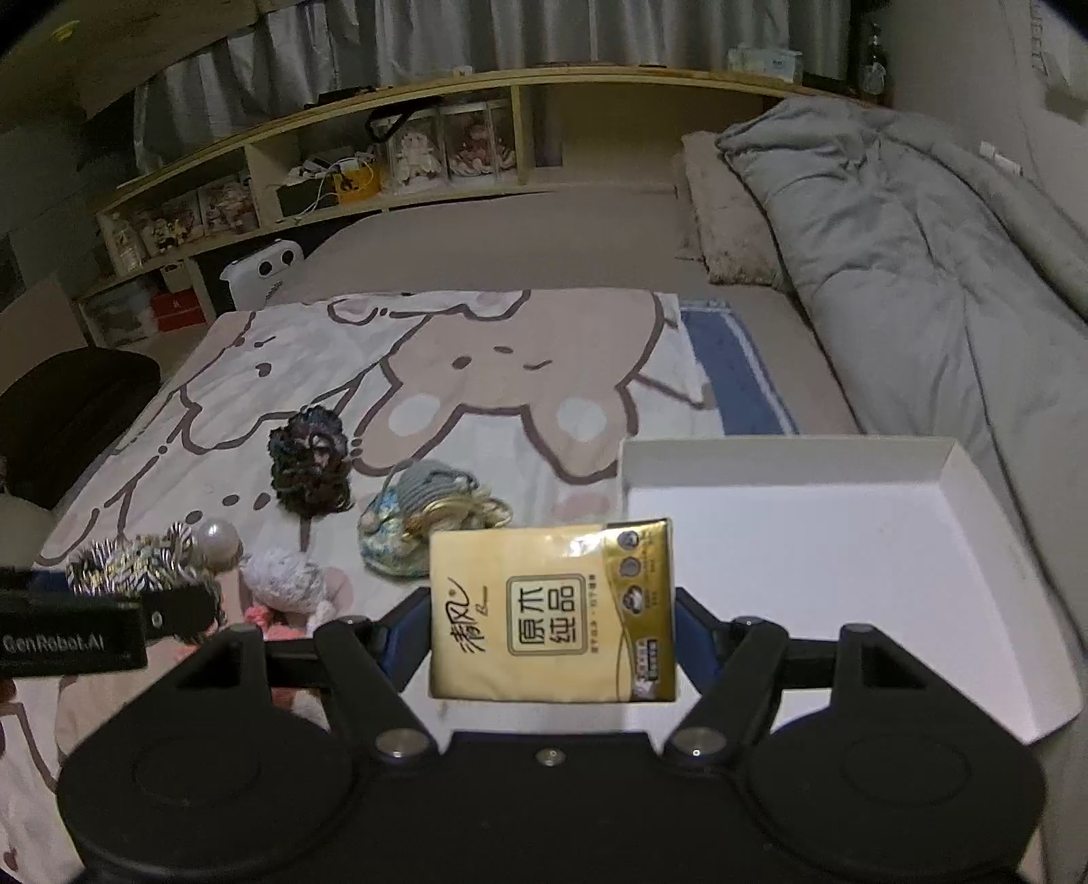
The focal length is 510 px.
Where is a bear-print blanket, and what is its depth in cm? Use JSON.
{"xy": [527, 391], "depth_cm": 51.2}
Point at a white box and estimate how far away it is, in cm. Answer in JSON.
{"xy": [814, 535], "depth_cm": 35.5}
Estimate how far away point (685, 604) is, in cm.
11.9
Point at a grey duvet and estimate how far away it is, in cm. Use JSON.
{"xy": [942, 283], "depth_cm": 45.6}
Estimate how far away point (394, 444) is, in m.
0.466
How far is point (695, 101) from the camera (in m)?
1.027
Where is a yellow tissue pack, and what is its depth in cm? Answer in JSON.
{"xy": [542, 615], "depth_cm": 12.6}
